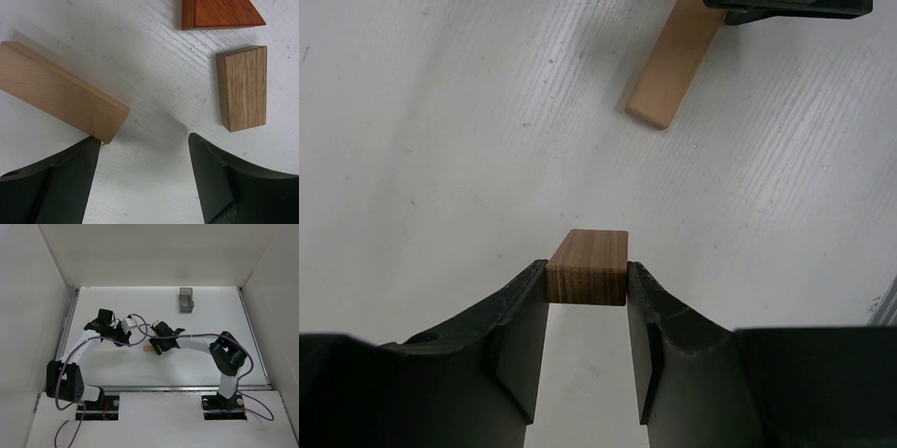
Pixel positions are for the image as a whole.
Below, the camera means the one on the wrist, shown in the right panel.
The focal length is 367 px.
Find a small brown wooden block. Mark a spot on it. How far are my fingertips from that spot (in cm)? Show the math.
Where the fingertips would meet: at (586, 269), depth: about 14.9 cm
Small brown wooden block: at (589, 259), depth: about 14.4 cm
Ahead = object depth - fingertip depth = 14.4 - 14.9 = -0.5 cm
Right of the fingertips: about 0.1 cm
Down from the fingertips: about -0.4 cm
Total distance = sqrt(ahead^2 + right^2 + down^2) = sqrt((-0.5)^2 + 0.1^2 + (-0.4)^2) = 0.6 cm
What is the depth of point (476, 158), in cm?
24.2
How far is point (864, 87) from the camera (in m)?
0.237
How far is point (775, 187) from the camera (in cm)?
24.5
